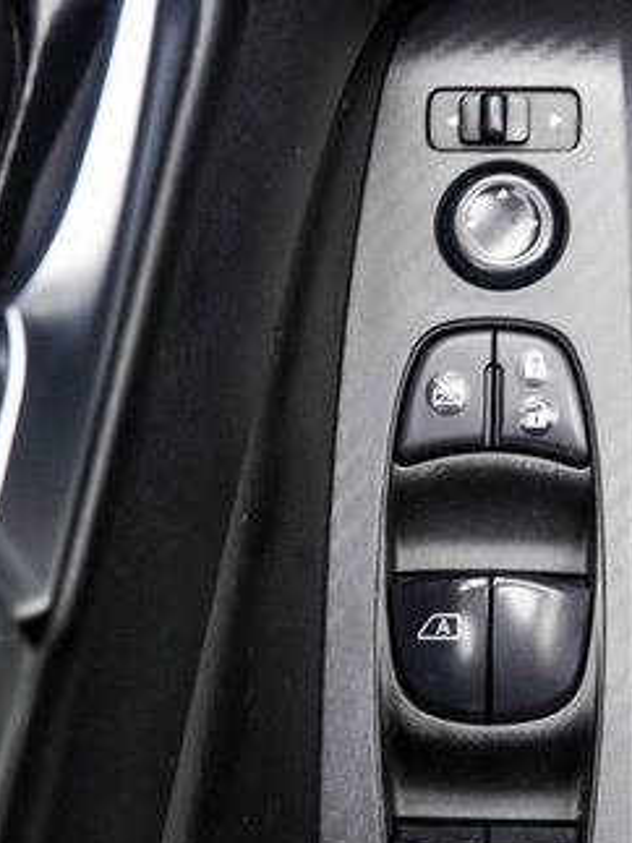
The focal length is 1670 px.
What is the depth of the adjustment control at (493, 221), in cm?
41.2
